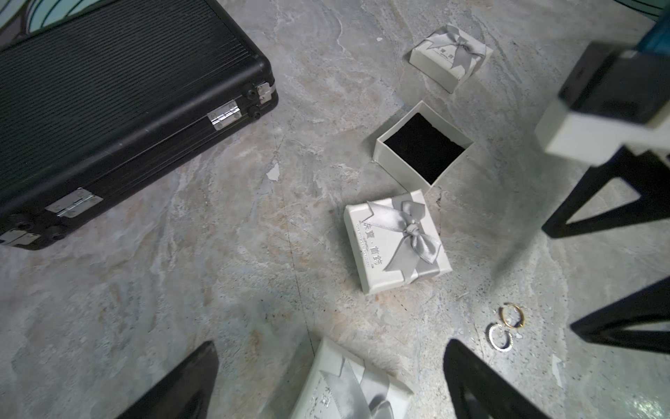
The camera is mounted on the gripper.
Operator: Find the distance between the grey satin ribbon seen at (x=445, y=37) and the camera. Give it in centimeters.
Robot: roughly 30.8 cm
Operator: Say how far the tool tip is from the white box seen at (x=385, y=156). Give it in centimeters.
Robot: roughly 20.0 cm
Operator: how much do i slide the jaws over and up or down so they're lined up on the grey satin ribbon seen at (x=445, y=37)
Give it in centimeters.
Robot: 15.1 cm to the right; 14.2 cm up
